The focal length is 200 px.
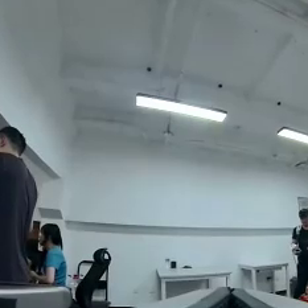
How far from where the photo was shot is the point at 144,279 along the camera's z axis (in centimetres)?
678.5

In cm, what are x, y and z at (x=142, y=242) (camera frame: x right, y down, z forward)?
(-56.0, 314.6, 707.3)

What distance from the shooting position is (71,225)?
7.432m

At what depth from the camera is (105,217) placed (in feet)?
24.037

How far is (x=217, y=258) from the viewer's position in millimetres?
6558

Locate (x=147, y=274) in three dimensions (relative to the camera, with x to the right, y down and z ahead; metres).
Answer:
(-0.480, 4.349, 6.816)

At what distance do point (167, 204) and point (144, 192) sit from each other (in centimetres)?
91.2

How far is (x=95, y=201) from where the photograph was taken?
7.470 meters

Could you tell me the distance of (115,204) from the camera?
7.392m

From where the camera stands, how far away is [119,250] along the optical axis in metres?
7.114

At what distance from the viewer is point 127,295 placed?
6.751 metres

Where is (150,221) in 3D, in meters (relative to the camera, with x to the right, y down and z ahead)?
(-0.219, 2.374, 7.138)

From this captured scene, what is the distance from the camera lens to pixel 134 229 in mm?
7200
